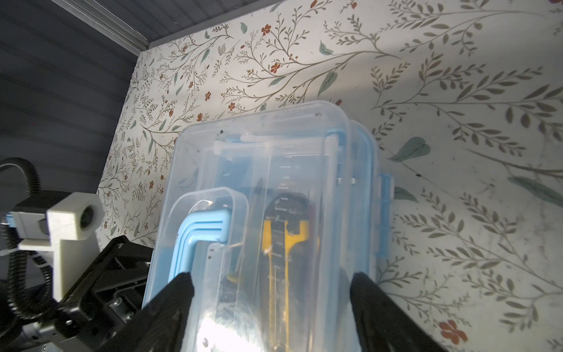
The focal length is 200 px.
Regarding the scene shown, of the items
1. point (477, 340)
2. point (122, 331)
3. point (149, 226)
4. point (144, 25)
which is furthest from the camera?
point (144, 25)

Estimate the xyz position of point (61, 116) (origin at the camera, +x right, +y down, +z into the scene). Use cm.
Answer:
(-55.5, -13.7, 52.1)

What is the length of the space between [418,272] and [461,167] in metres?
0.09

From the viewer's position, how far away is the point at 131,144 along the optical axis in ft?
1.66

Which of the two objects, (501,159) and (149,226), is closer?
(501,159)

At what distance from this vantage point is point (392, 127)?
193 millimetres

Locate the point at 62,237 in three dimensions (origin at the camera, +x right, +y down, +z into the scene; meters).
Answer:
(-0.169, 0.050, 0.159)

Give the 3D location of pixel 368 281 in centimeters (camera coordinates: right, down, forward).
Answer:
(4.0, 4.3, 8.2)

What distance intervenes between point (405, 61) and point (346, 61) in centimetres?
6.1

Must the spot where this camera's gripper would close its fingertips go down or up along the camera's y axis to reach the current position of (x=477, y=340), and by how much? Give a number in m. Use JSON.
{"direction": "down", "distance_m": 0.059}

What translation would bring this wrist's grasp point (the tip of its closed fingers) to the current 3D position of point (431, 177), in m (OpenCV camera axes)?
(0.138, -0.046, 0.075)

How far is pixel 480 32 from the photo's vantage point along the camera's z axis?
0.558ft

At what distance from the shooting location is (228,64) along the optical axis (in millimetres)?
353

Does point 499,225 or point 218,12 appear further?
point 218,12

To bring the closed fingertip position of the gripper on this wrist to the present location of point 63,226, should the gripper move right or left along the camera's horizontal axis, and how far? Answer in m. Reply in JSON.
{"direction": "left", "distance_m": 0.164}

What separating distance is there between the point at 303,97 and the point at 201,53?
0.919 feet

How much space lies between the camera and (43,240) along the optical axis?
0.16 meters

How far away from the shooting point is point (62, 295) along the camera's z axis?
16.6 centimetres

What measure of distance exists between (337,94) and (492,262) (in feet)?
0.62

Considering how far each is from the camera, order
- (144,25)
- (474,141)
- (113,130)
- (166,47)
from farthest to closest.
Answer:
(113,130) > (144,25) > (166,47) > (474,141)

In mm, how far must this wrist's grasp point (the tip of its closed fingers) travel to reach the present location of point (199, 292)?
71

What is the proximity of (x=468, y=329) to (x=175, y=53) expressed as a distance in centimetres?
62.0

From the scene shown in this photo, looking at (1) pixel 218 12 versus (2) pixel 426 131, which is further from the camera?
(1) pixel 218 12

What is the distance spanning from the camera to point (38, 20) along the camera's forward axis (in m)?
0.47

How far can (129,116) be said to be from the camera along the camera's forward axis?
54.8 cm

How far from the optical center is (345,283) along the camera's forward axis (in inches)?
3.96

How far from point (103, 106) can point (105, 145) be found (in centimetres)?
10.8
